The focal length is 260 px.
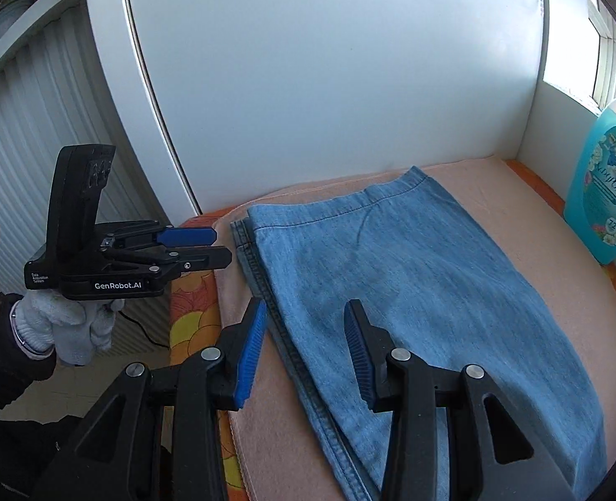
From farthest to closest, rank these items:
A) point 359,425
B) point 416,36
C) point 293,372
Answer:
point 416,36, point 293,372, point 359,425

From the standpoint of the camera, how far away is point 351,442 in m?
0.124

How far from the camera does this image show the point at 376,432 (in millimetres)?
127

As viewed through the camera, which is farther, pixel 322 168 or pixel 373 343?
pixel 322 168

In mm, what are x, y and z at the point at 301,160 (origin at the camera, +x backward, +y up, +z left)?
(-299, 109, 7)

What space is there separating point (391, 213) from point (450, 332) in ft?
0.450

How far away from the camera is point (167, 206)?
28.9 centimetres

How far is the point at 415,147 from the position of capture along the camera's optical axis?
0.316 meters

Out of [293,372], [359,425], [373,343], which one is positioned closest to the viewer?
[373,343]

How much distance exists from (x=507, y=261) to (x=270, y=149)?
28.6cm

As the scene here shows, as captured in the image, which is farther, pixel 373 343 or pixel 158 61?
pixel 158 61

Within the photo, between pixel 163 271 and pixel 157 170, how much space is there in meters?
0.155

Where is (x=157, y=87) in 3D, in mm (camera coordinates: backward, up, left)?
(-191, 166, 153)

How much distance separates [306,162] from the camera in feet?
0.990

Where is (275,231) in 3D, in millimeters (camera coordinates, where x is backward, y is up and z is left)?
(-240, 17, 30)

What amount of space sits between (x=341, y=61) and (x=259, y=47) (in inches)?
3.37

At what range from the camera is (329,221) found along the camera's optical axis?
0.250 m

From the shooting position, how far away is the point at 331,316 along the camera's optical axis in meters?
0.183

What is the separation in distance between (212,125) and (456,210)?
11.20 inches

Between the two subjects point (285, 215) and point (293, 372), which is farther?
point (285, 215)

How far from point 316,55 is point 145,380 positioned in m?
0.283

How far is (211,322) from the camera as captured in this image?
0.200 m

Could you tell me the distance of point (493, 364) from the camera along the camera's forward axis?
143 mm
